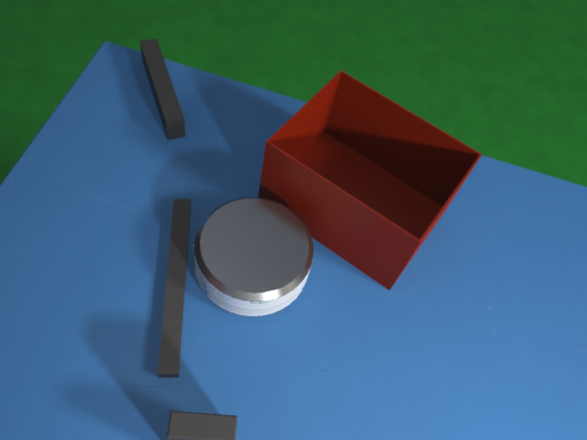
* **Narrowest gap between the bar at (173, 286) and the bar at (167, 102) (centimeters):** 6.6 cm
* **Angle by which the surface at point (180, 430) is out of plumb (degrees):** 90 degrees
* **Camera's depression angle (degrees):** 57 degrees
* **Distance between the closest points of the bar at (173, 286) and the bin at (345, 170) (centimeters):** 5.4 cm
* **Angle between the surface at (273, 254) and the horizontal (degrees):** 0 degrees
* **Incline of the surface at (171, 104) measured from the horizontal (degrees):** 0 degrees
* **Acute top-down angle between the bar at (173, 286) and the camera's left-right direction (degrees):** 88 degrees
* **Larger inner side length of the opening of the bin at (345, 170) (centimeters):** 12.5 cm
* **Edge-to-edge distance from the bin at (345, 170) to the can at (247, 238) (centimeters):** 0.8 cm
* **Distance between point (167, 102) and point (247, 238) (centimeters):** 15.3 cm
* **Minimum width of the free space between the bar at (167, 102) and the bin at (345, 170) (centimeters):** 8.7 cm
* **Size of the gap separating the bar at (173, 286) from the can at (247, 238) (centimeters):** 0.6 cm
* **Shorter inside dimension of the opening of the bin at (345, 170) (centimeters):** 9.6 cm
